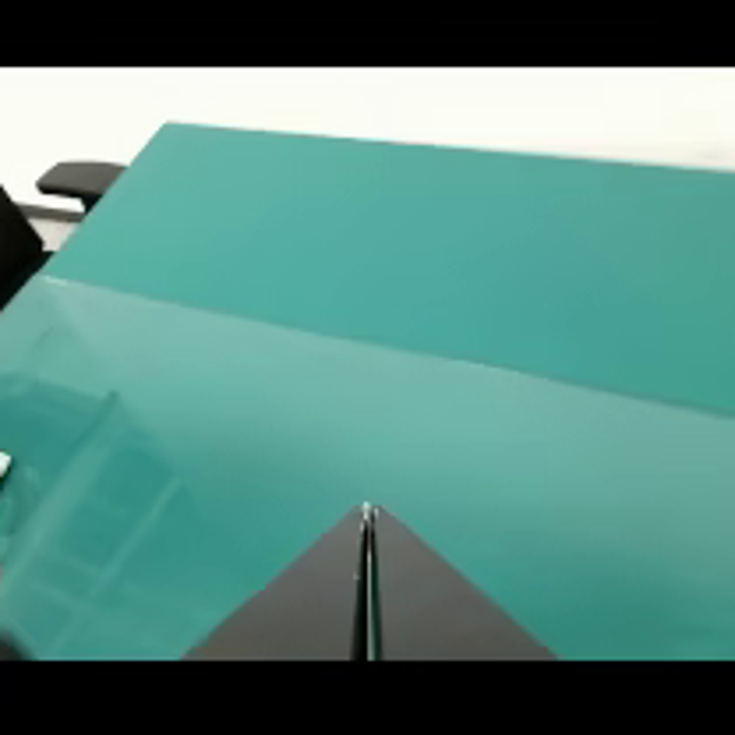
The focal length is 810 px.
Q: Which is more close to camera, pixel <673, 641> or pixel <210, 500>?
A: pixel <673, 641>
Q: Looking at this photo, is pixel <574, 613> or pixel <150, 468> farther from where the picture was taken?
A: pixel <150, 468>
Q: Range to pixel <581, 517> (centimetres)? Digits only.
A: 64.9
